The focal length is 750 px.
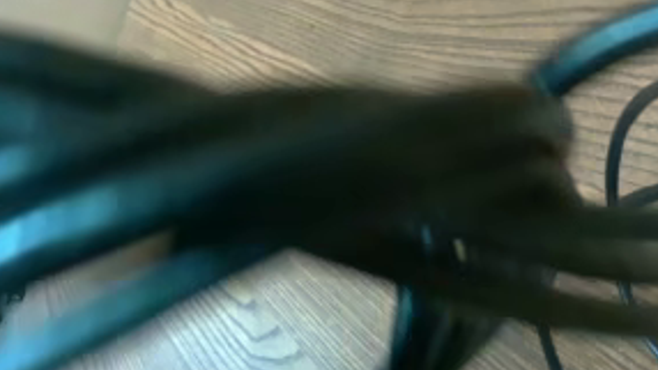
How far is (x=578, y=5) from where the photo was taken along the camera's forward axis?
35.1cm

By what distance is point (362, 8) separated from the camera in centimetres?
49.8

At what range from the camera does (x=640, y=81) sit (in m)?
0.313

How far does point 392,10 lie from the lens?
0.469 metres

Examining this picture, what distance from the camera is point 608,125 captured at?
32.3 cm

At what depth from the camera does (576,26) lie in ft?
1.147

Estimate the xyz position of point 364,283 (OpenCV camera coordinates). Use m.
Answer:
(0.022, 0.057, 0.434)

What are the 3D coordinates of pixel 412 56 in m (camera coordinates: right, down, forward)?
(0.051, -0.077, 0.444)

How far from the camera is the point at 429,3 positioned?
44.3 cm

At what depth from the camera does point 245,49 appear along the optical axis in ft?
2.030

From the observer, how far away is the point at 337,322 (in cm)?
44.5
